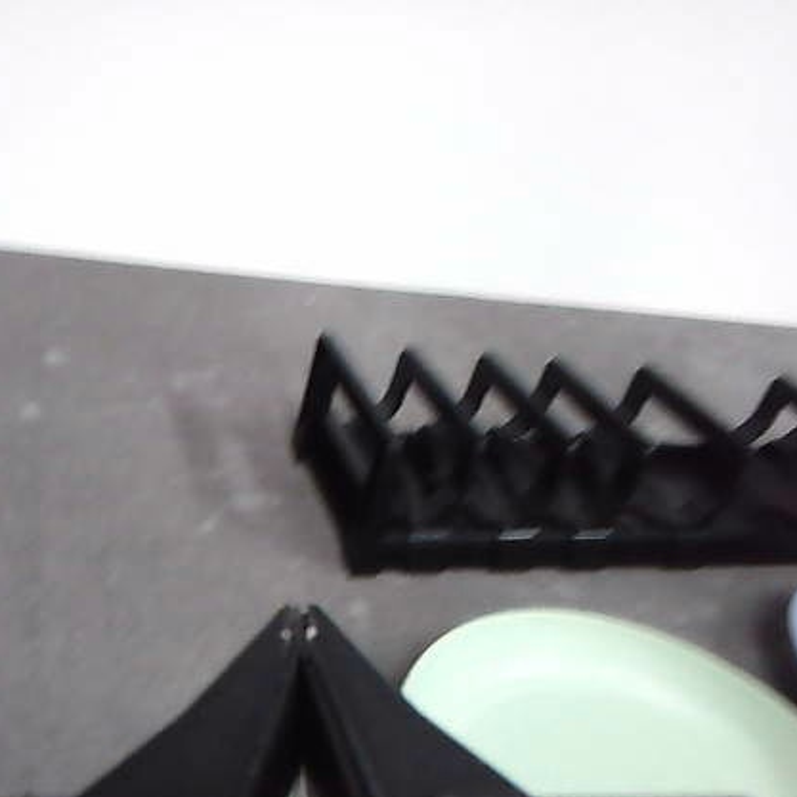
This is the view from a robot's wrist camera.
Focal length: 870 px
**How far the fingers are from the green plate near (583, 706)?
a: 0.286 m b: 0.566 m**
a: 0.286 m

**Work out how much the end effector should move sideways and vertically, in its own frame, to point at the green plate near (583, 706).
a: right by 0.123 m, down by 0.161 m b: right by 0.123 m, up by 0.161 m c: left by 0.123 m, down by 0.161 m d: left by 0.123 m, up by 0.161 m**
a: right by 0.123 m, down by 0.161 m

